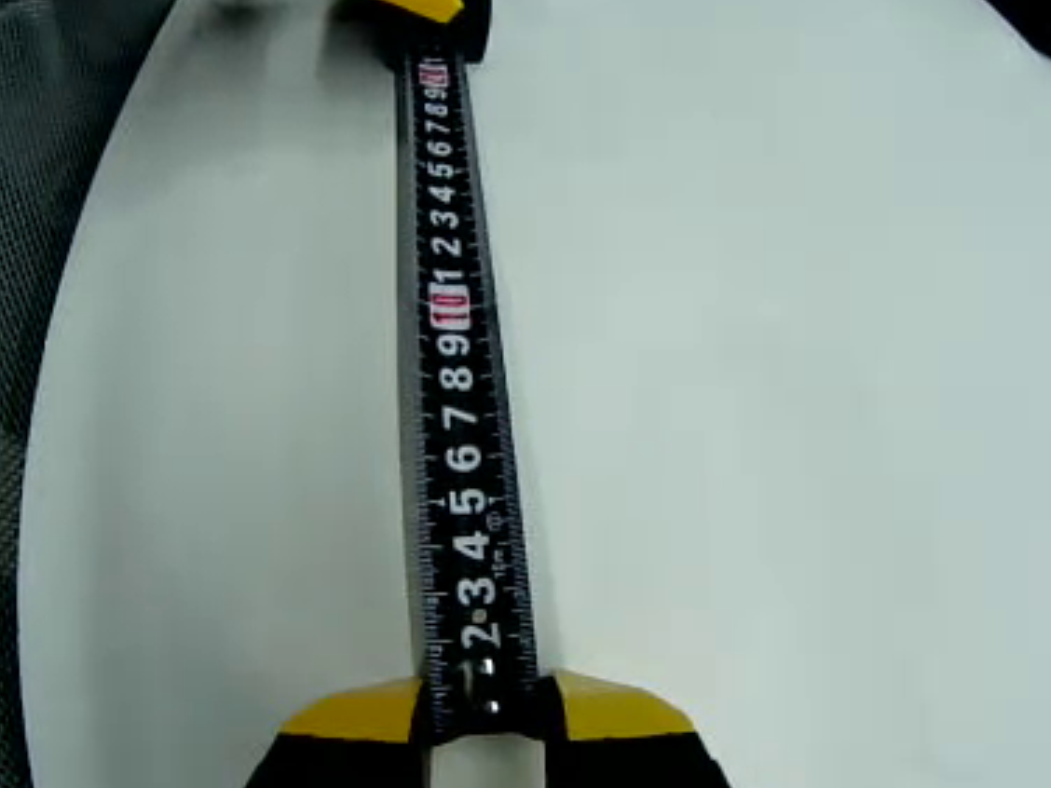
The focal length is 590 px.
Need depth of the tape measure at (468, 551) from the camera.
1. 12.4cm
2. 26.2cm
1. 12.4cm
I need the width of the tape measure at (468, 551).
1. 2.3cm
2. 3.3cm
1. 2.3cm
